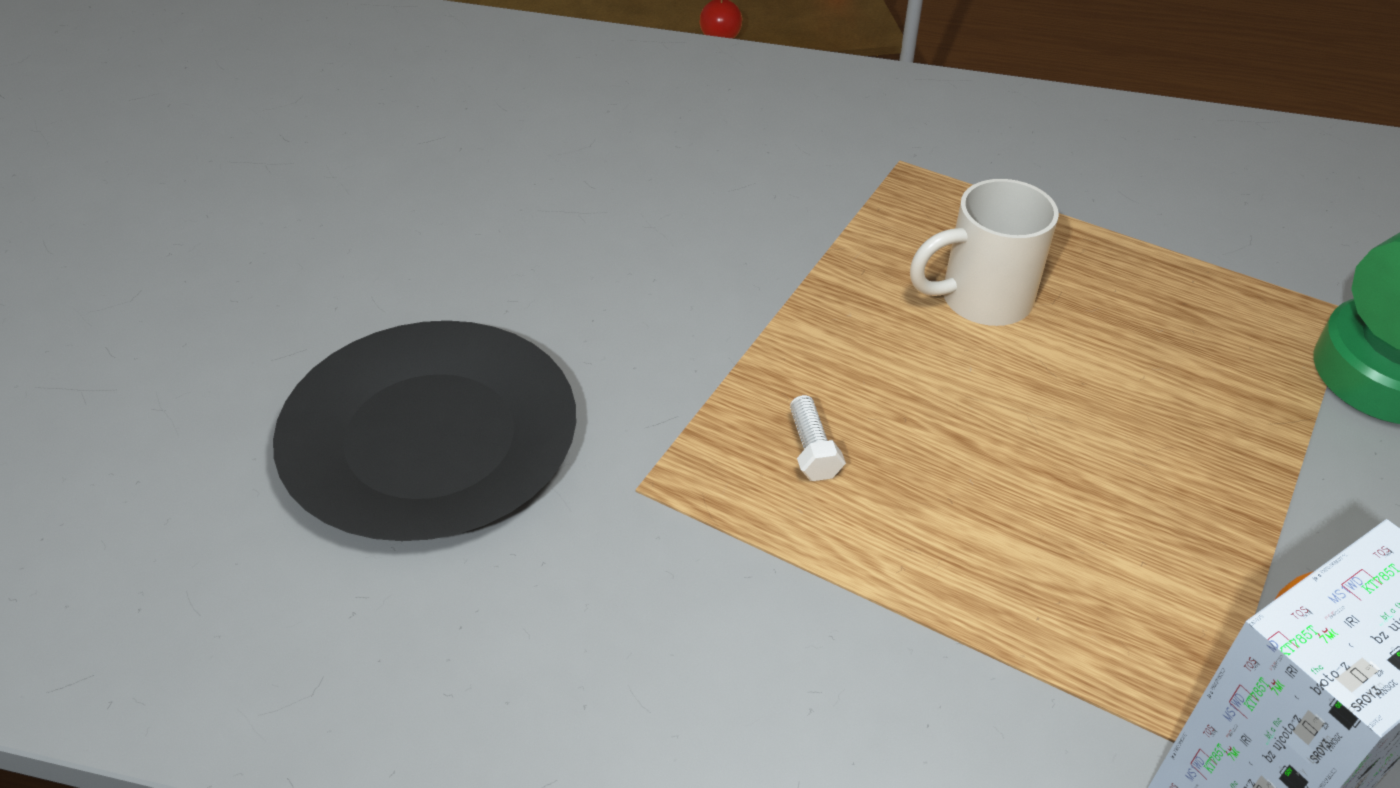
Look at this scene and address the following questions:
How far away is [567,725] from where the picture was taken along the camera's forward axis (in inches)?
25.77

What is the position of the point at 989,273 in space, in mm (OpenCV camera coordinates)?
(197, -82, 842)

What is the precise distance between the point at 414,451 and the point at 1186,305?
1.807ft

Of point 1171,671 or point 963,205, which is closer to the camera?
point 1171,671

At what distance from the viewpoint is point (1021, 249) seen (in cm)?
82.4

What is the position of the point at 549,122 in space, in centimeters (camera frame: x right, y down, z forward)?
(-12.7, -22.9, 104.4)

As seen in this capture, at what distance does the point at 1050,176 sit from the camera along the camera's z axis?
100.2 cm

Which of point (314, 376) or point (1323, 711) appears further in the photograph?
point (314, 376)

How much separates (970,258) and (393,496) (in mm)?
412

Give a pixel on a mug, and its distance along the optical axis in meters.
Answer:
[990, 259], 0.834 meters

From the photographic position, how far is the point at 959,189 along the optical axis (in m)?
0.984

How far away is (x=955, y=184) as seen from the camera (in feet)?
3.244

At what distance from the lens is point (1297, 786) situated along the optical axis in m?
0.528

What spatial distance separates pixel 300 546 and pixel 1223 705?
0.506 metres

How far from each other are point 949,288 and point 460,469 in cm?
35.9

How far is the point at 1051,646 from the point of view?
0.690m

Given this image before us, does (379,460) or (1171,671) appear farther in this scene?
(379,460)

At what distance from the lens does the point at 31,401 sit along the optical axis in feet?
2.662
